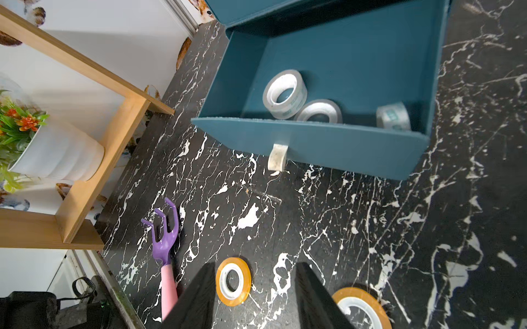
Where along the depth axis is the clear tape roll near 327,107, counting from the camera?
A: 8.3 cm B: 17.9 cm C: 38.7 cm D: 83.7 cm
B
